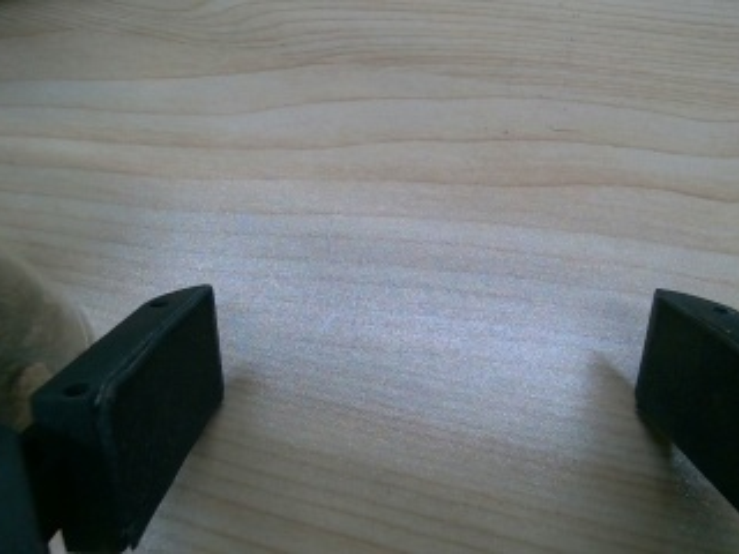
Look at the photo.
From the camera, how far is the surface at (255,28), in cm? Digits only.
15.5
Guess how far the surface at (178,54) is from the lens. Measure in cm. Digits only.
15.1
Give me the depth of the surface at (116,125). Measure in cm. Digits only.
13.7
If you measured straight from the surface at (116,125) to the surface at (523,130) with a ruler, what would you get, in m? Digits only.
0.110
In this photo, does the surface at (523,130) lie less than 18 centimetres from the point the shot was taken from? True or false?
True.
